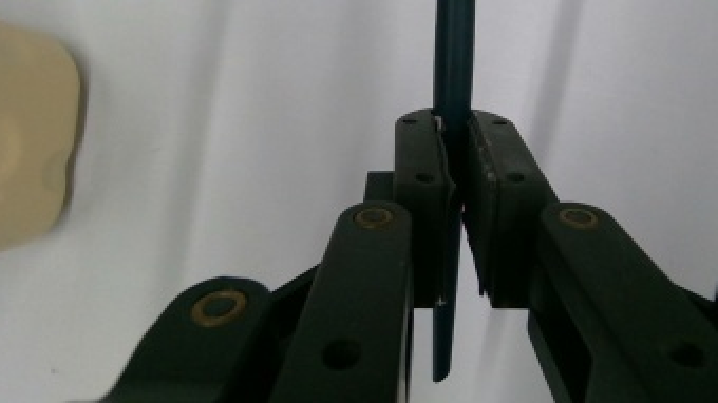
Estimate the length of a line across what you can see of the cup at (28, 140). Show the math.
Real size ≈ 7.6 cm
Endpoints: (28, 28), (28, 241)
Apparent size = 241 - 28 = 213 px
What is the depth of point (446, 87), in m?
0.09
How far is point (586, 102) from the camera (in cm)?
17.1
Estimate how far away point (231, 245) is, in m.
0.18
